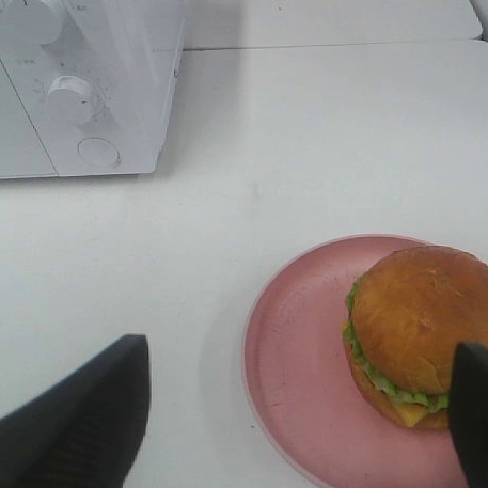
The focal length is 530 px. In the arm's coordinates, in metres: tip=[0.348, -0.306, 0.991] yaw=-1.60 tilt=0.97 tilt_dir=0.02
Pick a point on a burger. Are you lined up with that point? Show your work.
Burger: at (423, 321)
Where the gripper would land if it went straight down: below the image
Gap right in the image ≈ 0.061 m
Gap up in the image ≈ 0.094 m
Image right, in the arm's axes = (cos(yaw), sin(yaw)) = (cos(-1.60), sin(-1.60)) = (-0.029, -1.000)
Image up, in the arm's axes = (-sin(yaw), cos(yaw)) = (1.000, -0.029)
Move = gap right * image right + gap up * image up = 0.061 * (-0.029, -1.000) + 0.094 * (1.000, -0.029) = (0.092, -0.064) m
Goal = tip + move = (0.348, -0.306) + (0.092, -0.064) = (0.440, -0.370) m
Distance to move = sqrt(0.092^2 + (-0.064)^2) = 0.112 m
Lined up (within 0.02 m)? 0.112 >= 0.02, so no
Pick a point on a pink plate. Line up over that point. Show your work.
Pink plate: at (296, 374)
Where the gripper would land if it went straight down: below the image
Gap right in the image ≈ -0.020 m
Gap up in the image ≈ 0.098 m
Image right, in the arm's axes = (cos(yaw), sin(yaw)) = (cos(-1.60), sin(-1.60)) = (-0.029, -1.000)
Image up, in the arm's axes = (-sin(yaw), cos(yaw)) = (1.000, -0.029)
Move = gap right * image right + gap up * image up = -0.020 * (-0.029, -1.000) + 0.098 * (1.000, -0.029) = (0.099, 0.017) m
Goal = tip + move = (0.348, -0.306) + (0.099, 0.017) = (0.447, -0.289) m
Distance to move = sqrt(0.099^2 + 0.017^2) = 0.100 m
Lined up before the move (within 0.02 m)? 0.100 >= 0.02, so no
